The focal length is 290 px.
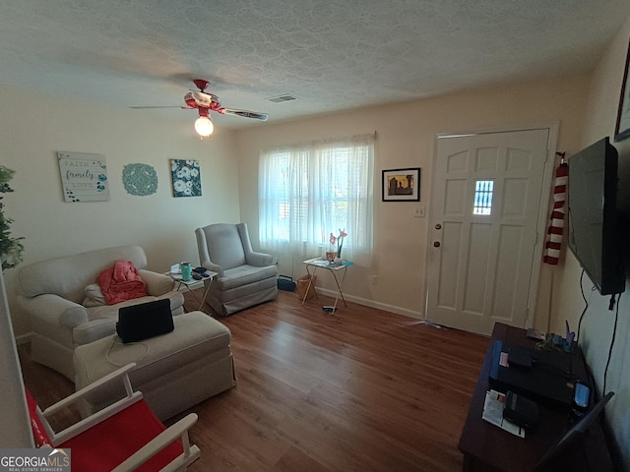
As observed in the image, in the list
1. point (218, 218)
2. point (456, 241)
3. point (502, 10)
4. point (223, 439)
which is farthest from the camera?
point (218, 218)

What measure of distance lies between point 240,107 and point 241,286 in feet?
7.05

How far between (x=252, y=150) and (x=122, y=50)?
2700mm

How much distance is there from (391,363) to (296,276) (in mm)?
2237

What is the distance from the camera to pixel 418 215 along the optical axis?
3.22 meters

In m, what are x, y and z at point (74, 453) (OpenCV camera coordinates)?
(-1.09, 0.98, 1.29)

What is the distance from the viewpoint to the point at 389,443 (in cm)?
173

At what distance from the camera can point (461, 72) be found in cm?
231

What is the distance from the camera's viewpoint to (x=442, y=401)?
206cm

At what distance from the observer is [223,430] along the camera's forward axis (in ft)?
5.98

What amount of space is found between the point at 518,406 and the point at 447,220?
2092mm

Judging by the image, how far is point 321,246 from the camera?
158 inches

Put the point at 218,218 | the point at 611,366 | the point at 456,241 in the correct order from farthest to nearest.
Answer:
the point at 218,218, the point at 456,241, the point at 611,366

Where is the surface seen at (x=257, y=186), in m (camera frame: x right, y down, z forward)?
(-0.94, -0.81, 4.66)

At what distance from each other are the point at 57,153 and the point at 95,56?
5.08ft

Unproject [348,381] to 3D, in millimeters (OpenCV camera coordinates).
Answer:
(272, 1165, 2297)

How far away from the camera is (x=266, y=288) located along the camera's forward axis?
3840 millimetres

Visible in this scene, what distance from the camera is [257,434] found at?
5.89 feet

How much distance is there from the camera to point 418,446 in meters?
1.71

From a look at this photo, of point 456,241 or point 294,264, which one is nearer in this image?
point 456,241

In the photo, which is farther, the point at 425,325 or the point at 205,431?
the point at 425,325

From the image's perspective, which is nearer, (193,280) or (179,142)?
(193,280)

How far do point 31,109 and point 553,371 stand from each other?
4604 mm
